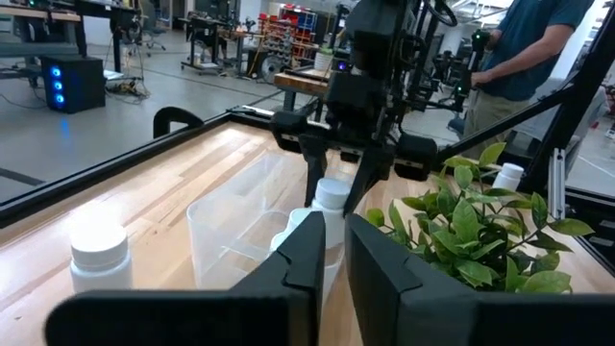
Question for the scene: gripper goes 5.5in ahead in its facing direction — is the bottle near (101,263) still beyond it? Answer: no
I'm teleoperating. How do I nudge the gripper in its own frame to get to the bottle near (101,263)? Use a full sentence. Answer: In the end effector's own frame, reaching the bottle near (101,263) takes a move of 0.162m to the left, 0.081m down and 0.091m forward.
